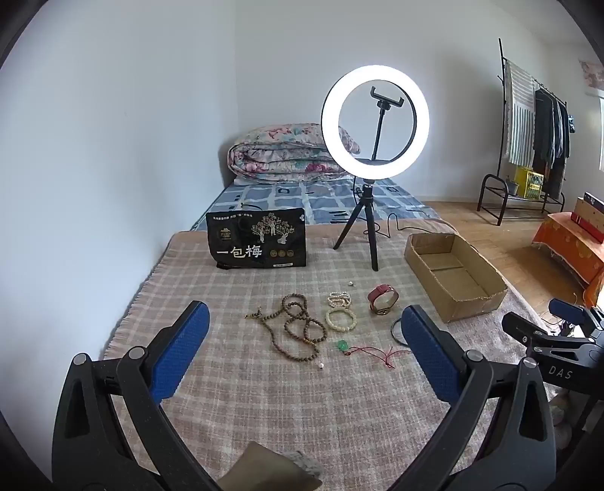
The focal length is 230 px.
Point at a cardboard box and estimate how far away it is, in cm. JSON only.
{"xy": [460, 282], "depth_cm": 46.0}
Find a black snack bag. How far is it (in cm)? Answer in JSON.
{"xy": [242, 237], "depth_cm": 53.5}
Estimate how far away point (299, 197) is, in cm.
106.0
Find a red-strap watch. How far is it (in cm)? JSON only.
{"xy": [380, 290], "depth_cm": 40.4}
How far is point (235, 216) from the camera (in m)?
0.518
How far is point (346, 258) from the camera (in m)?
0.595
